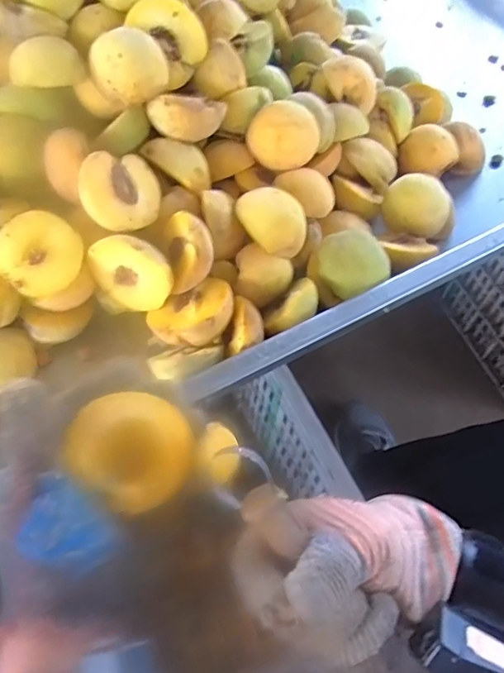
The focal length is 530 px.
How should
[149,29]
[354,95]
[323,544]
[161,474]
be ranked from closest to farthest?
[323,544], [161,474], [149,29], [354,95]

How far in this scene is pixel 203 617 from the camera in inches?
11.06

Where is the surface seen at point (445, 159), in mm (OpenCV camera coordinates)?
(223, -204, 609)

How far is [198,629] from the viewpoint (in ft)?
0.911

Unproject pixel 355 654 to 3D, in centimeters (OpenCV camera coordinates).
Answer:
(5.2, 15.9, 26.5)

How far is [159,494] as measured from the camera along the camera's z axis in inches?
11.53

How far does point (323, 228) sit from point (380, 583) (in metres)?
0.355

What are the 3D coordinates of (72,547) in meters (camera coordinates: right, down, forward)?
(-0.088, 0.104, 0.261)

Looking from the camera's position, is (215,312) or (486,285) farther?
(486,285)

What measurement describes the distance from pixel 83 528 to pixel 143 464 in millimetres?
46

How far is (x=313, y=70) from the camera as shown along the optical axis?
0.580 meters

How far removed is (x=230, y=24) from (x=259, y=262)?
0.781 feet

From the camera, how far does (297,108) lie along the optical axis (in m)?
0.493

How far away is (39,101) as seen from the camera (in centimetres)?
46.7

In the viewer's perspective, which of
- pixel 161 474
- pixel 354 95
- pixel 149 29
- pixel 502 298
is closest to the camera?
pixel 161 474

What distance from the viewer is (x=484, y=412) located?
2.987 feet

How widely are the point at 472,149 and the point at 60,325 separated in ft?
1.648

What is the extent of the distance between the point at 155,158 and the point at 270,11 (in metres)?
0.266

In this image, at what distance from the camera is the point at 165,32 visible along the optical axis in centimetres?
46.8

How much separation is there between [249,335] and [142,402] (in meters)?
0.160

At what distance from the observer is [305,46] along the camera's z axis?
60.1cm

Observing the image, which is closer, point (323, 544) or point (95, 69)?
point (323, 544)

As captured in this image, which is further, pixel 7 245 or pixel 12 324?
pixel 12 324
